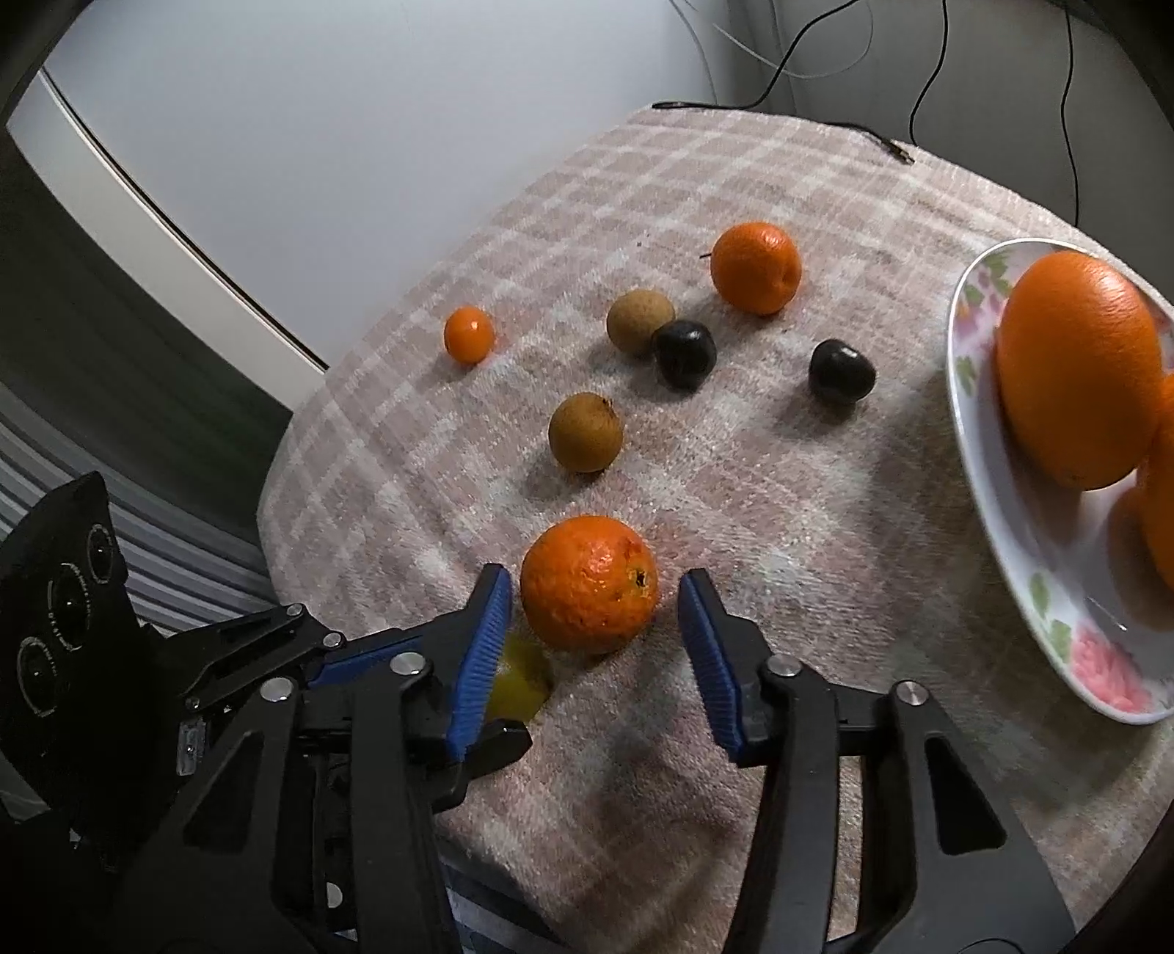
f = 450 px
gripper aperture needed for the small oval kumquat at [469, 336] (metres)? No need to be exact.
0.03
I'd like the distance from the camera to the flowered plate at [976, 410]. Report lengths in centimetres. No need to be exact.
9
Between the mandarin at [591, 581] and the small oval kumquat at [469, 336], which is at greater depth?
small oval kumquat
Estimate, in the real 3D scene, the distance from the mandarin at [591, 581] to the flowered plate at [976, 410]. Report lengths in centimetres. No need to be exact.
12
